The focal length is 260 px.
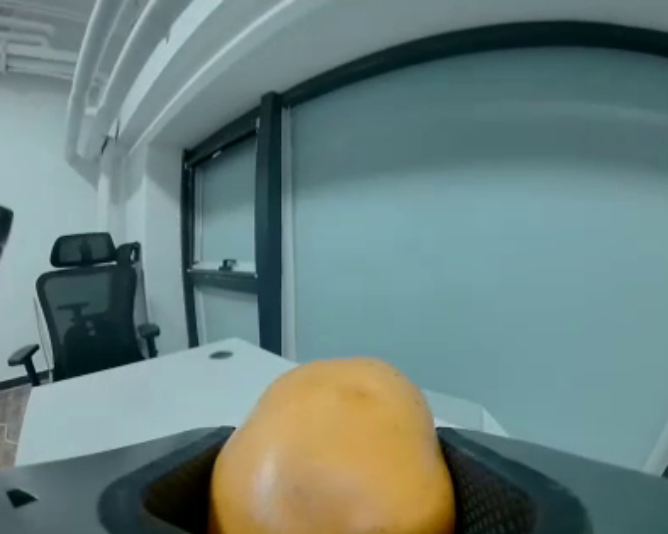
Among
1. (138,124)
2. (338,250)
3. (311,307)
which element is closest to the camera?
(338,250)

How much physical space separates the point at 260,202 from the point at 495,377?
118.6 cm

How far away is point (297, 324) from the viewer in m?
1.21

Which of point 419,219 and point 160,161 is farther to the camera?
point 160,161

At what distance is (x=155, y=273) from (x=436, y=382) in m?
1.80

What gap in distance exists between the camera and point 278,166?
1.17m

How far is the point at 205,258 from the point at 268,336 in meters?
0.84

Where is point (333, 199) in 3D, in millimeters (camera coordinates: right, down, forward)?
(-4, -279, 1051)

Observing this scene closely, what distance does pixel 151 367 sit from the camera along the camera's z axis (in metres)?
0.56

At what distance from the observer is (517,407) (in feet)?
2.15

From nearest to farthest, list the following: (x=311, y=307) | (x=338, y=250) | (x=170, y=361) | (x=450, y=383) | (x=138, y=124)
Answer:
1. (x=170, y=361)
2. (x=450, y=383)
3. (x=338, y=250)
4. (x=311, y=307)
5. (x=138, y=124)

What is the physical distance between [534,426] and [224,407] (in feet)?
3.07

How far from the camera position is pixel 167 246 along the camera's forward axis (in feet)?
5.31

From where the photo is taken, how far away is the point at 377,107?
91.3 cm

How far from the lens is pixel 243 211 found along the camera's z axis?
1395 mm

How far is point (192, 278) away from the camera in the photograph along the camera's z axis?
1.72m

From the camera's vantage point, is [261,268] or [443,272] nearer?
[443,272]

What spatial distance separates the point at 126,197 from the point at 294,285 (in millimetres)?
1856

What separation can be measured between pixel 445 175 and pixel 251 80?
35.80 inches

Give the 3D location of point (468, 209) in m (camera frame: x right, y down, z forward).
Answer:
(0.418, -0.188, 0.750)

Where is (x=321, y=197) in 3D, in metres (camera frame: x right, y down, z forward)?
(-0.054, -0.295, 1.084)

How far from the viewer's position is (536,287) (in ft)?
2.10
